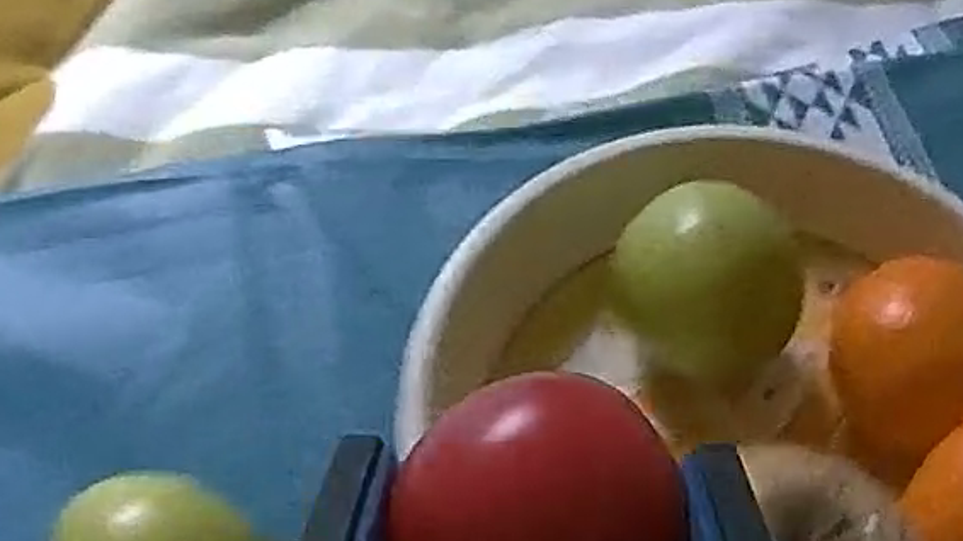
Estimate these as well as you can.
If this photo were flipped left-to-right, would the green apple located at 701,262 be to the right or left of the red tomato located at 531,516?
Left.
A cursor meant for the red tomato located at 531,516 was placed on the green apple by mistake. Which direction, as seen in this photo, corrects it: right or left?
Left.
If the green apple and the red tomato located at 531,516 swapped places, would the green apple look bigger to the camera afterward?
Yes.
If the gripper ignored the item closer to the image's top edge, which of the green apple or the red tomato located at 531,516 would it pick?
The red tomato.
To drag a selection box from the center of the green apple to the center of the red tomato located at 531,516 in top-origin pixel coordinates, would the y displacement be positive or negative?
Positive.
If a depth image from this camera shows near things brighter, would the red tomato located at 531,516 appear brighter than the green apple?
Yes.
